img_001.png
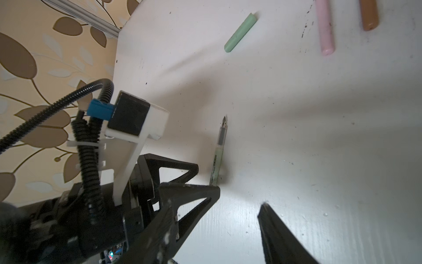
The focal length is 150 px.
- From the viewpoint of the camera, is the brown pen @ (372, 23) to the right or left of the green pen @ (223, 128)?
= right
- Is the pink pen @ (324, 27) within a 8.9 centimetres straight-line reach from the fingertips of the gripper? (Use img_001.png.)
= No
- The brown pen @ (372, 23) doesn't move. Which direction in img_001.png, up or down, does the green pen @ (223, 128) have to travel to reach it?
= up
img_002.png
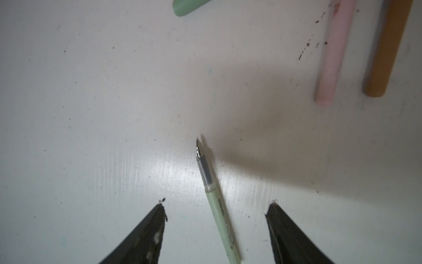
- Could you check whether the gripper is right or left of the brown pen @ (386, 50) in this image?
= left
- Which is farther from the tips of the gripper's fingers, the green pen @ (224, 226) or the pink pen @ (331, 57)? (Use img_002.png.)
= pink pen
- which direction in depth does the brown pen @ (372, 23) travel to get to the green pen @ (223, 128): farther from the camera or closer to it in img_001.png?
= farther
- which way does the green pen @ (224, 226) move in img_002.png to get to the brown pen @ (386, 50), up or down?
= up
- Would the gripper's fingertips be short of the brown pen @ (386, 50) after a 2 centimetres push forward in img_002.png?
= Yes
